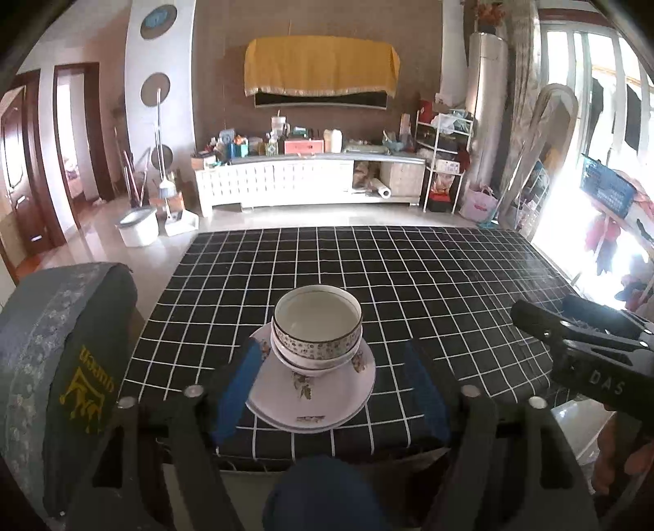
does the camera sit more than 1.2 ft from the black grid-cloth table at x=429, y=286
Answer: yep
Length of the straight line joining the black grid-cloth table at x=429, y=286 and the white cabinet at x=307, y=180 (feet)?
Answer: approximately 4.7 ft
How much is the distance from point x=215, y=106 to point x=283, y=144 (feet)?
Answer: approximately 2.5 ft
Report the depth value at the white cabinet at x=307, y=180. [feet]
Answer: approximately 5.6 ft
